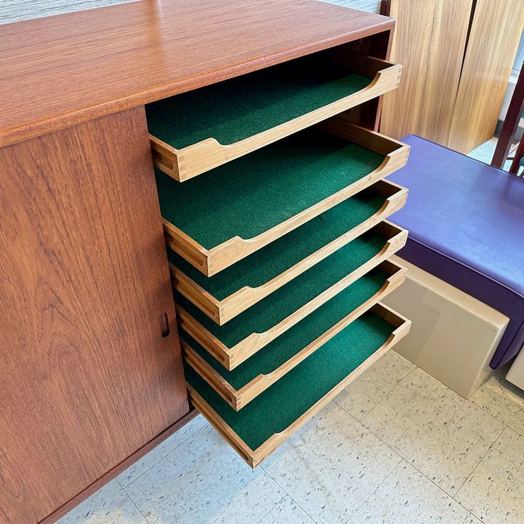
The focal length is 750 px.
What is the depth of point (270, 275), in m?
1.411
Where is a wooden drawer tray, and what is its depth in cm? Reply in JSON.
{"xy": [261, 107], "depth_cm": 137.1}
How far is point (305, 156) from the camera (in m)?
1.544
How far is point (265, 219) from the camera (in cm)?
134.6
